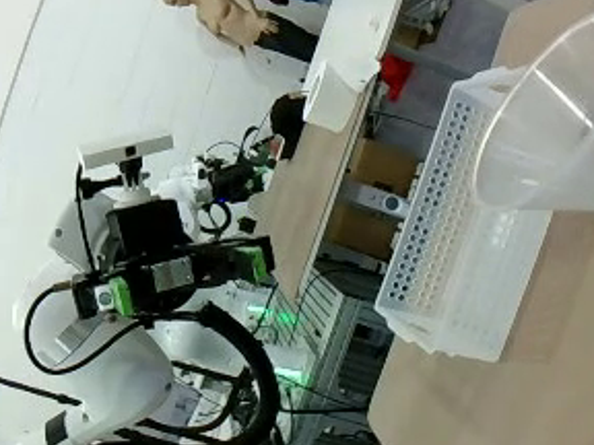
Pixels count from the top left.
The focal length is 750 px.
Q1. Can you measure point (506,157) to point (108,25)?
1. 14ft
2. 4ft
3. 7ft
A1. 1. 14ft

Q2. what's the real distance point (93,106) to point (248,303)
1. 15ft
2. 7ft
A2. 2. 7ft

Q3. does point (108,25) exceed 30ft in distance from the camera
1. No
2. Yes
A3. 1. No

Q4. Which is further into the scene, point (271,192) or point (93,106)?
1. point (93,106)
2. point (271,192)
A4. 1. point (93,106)

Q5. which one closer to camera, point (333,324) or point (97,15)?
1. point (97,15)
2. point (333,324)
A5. 2. point (333,324)

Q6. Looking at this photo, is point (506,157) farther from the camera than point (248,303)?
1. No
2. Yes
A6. 1. No

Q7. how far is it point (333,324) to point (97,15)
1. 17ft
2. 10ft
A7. 2. 10ft

